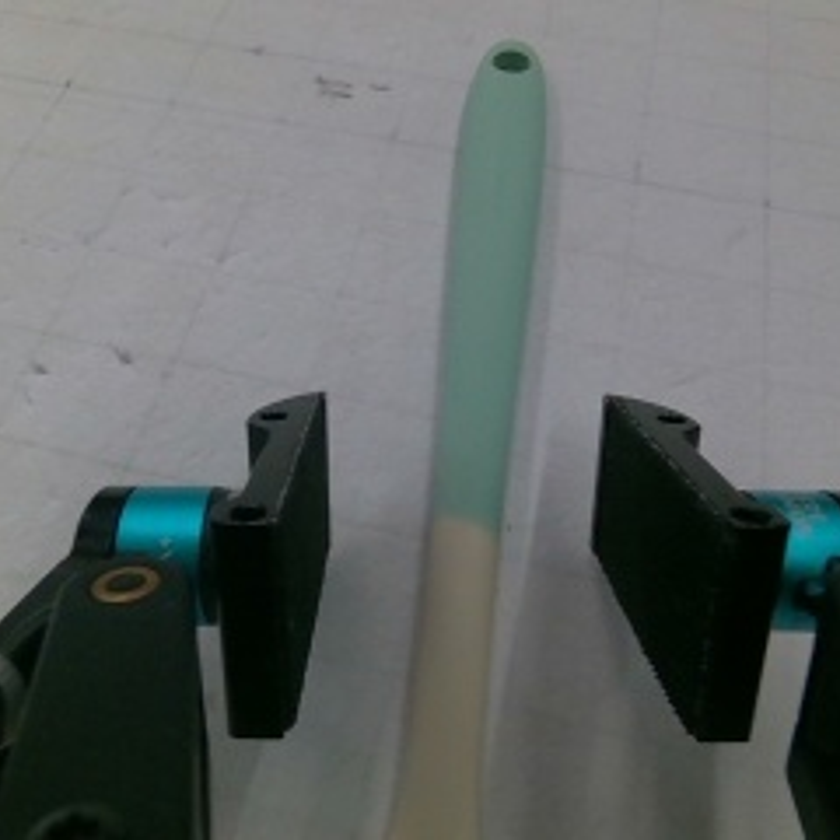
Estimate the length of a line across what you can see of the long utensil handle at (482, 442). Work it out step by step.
Real size: about 1.2 cm
Endpoints: (436, 438), (513, 446)
Apparent size = sqrt((513 - 436)^2 + (446 - 438)^2) = 77 px
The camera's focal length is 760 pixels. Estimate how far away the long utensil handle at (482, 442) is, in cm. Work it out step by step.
Distance = focal length * real size / apparent size = 760 * 1.2 / 77 = 11.8 cm
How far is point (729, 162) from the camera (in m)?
0.149
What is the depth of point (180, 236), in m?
0.139
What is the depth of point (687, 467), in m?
0.078
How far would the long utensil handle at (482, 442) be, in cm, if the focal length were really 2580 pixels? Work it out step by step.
Distance = focal length * real size / apparent size = 2580 * 1.2 / 77 = 40.2 cm
